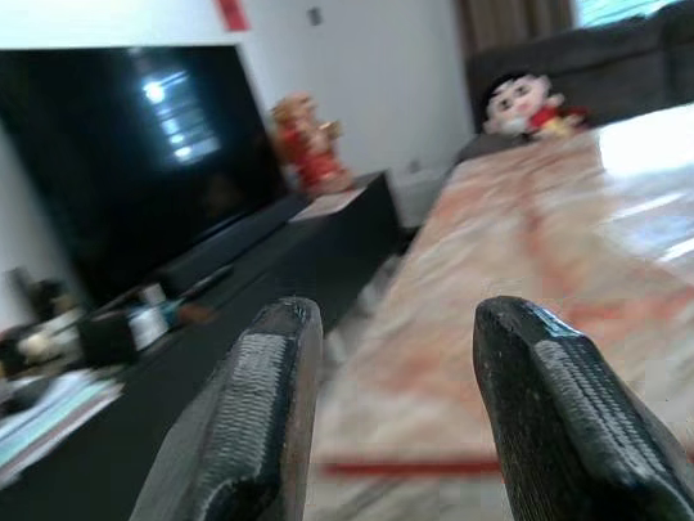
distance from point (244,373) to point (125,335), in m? around 1.026 m
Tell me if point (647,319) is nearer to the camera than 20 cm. no
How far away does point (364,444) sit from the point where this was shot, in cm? around 30.9 cm
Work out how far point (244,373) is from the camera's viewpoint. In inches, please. around 2.6 in
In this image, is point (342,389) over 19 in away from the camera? no
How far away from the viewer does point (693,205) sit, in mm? around 481 mm
